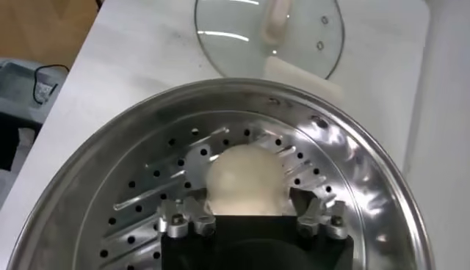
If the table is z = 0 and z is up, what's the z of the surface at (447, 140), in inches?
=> Relative to the table, the height of the surface at (447, 140) is 2.2 inches.
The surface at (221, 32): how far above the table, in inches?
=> Measured up from the table, the surface at (221, 32) is at 0.0 inches.
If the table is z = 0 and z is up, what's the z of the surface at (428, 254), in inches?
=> Measured up from the table, the surface at (428, 254) is at 8.7 inches.
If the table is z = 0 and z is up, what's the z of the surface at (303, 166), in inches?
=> The surface at (303, 166) is 6.1 inches above the table.
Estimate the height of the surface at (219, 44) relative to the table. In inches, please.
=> The surface at (219, 44) is 0.0 inches above the table.
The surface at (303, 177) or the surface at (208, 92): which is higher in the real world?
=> The one that's higher is the surface at (208, 92).
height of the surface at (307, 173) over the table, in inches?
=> The surface at (307, 173) is 6.1 inches above the table.
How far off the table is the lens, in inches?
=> The lens's height over the table is 15.5 inches.
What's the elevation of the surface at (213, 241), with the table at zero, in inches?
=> Measured up from the table, the surface at (213, 241) is at 10.5 inches.
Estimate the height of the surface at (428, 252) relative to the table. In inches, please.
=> Measured up from the table, the surface at (428, 252) is at 8.7 inches.
